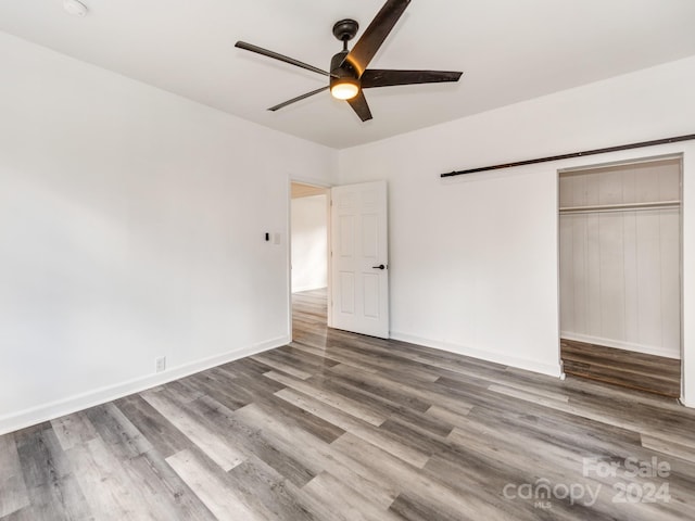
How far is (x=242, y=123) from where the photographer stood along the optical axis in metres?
3.60

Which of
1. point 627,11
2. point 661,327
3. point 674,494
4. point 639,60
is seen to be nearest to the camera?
point 674,494

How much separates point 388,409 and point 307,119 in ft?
10.5

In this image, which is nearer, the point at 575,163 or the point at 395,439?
the point at 395,439

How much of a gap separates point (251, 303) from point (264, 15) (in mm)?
2813

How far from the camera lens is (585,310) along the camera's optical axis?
4.11 m

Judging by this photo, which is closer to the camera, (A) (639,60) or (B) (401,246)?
(A) (639,60)

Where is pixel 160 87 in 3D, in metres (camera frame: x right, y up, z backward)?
(-1.77, 1.64, -2.91)

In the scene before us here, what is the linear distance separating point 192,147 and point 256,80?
99 cm

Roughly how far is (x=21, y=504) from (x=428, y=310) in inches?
147

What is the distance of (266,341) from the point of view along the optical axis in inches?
154

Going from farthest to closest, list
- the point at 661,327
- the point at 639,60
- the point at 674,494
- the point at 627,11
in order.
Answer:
the point at 661,327 → the point at 639,60 → the point at 627,11 → the point at 674,494

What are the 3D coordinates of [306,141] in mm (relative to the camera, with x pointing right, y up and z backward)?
(-577, 1685, -4363)

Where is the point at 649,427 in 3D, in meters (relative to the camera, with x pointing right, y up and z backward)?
(2.19, -1.21, -2.23)

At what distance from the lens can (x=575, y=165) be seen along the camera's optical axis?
117 inches

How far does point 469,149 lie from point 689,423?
10.0 feet

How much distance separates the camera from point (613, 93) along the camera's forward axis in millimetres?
2791

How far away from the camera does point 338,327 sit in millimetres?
4809

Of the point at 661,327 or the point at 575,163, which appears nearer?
the point at 575,163

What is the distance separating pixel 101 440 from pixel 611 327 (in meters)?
5.39

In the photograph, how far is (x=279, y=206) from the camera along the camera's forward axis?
401cm

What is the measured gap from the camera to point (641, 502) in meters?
1.60

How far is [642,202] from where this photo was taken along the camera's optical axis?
3.65 metres
